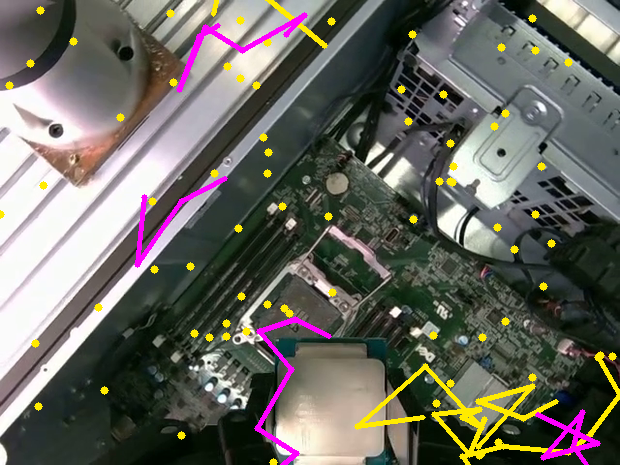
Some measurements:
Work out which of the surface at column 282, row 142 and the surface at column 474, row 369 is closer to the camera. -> surface at column 282, row 142
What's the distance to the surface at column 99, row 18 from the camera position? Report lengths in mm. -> 325
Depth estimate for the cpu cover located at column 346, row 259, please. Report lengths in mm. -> 340
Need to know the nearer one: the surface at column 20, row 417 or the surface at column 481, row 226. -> surface at column 20, row 417
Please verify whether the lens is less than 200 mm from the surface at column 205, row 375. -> Nope.
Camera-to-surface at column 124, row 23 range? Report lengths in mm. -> 345
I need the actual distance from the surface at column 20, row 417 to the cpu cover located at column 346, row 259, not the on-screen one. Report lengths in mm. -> 243
